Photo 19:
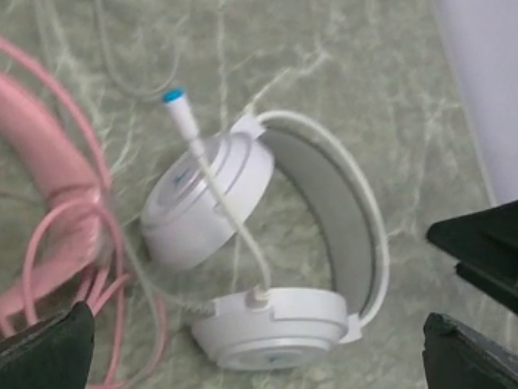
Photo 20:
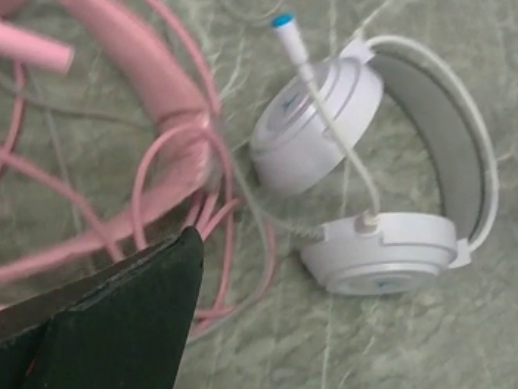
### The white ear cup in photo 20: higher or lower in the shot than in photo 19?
Higher

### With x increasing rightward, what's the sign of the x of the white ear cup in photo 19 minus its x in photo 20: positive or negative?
Negative

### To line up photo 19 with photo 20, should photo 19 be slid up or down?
Up

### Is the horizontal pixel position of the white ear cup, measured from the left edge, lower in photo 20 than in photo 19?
No

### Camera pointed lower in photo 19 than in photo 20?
No

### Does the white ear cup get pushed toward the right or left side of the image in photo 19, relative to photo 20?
Left

